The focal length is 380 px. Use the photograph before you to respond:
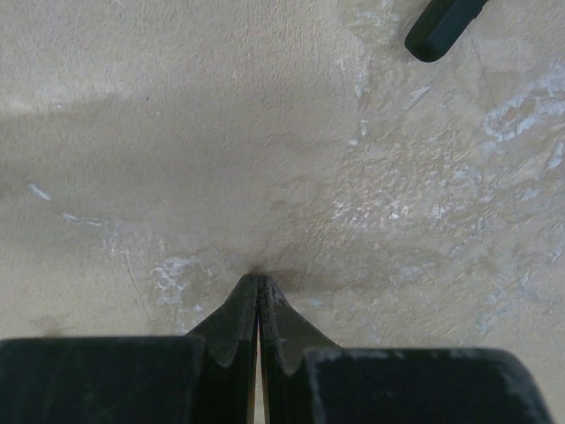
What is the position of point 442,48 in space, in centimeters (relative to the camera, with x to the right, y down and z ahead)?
(4.4, -4.5, 10.8)

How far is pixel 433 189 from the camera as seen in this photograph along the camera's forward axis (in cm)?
13.9

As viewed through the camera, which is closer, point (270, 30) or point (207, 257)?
point (270, 30)

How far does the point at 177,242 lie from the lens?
0.474ft

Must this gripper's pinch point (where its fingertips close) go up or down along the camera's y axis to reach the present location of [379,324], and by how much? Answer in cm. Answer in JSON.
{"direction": "down", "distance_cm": 1.8}

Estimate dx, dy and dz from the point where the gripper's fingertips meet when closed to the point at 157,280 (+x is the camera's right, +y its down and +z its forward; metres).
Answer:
(-0.041, -0.001, 0.003)

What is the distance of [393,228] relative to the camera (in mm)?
144

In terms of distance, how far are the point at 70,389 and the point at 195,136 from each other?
10.9cm

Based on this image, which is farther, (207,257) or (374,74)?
(207,257)

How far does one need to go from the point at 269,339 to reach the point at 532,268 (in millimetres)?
120

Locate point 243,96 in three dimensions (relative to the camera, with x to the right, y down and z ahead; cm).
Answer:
(-1.3, -3.8, 12.6)

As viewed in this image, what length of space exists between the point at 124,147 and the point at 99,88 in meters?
0.021

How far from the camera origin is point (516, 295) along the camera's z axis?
156 mm

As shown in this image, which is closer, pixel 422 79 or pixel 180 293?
pixel 422 79

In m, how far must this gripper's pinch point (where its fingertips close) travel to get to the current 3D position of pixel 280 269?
0.010

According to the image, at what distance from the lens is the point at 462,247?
14.8 centimetres

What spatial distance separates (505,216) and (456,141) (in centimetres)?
3.6

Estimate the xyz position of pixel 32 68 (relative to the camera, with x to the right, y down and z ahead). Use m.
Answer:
(-0.082, -0.047, 0.121)

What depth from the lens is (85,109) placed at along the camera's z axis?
12.6 centimetres

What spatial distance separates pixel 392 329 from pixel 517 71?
0.105 meters

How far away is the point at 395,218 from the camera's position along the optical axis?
0.468 ft

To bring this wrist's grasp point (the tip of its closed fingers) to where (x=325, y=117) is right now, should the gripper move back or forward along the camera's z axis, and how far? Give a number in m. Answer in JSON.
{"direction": "back", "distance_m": 0.019}

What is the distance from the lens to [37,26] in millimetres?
116

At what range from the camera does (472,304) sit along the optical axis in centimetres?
15.7

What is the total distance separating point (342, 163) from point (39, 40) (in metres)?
0.107
